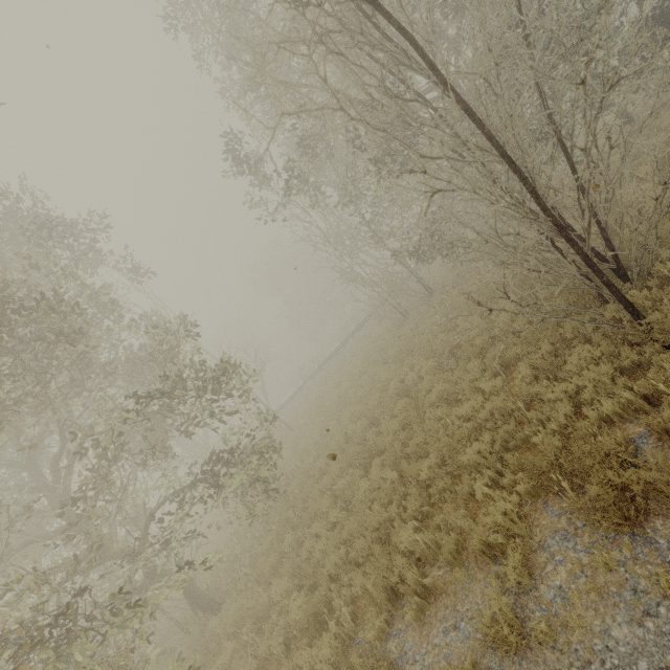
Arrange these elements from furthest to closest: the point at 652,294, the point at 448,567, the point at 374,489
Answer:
the point at 374,489 > the point at 652,294 > the point at 448,567

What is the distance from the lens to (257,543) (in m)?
11.7

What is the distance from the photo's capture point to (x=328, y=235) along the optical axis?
16.0 metres

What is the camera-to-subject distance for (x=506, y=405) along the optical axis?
646cm

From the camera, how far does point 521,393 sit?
6.64 m

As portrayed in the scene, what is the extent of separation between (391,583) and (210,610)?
8103 mm

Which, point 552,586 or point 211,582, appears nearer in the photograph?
point 552,586

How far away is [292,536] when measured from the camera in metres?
9.66

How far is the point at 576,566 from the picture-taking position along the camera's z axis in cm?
377

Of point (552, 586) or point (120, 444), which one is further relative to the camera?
point (120, 444)

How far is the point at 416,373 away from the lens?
12.0m

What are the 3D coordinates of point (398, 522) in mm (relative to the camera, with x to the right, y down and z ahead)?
(1247, 3701, 6598)

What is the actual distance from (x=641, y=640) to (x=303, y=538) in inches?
324

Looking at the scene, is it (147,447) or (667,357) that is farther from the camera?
(147,447)

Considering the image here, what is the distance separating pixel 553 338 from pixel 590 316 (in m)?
0.76

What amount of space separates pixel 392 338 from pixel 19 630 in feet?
53.7

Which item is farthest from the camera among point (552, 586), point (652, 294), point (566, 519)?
point (652, 294)

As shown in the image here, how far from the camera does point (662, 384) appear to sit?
13.9 feet

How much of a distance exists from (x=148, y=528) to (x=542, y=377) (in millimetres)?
11355

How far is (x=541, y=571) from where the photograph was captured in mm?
4062

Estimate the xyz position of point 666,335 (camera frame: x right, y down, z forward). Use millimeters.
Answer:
(4779, 8, 4832)

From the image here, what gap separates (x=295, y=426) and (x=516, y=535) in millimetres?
17830
